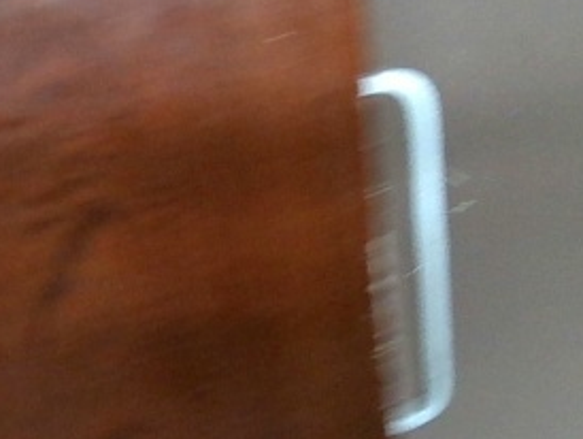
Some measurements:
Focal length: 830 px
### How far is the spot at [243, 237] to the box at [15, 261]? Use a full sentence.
The spot at [243, 237] and the box at [15, 261] are 8.3 centimetres apart.

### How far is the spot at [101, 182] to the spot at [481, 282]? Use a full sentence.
The spot at [101, 182] and the spot at [481, 282] are 32.7 centimetres apart.

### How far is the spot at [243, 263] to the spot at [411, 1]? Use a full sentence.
The spot at [243, 263] and the spot at [411, 1] are 25.2 centimetres apart.

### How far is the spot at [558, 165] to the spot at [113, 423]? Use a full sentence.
The spot at [558, 165] and the spot at [113, 423] are 33.7 centimetres apart.

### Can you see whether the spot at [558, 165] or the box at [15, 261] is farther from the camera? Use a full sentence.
Looking at the spot at [558, 165] and the box at [15, 261], the one further back is the spot at [558, 165].

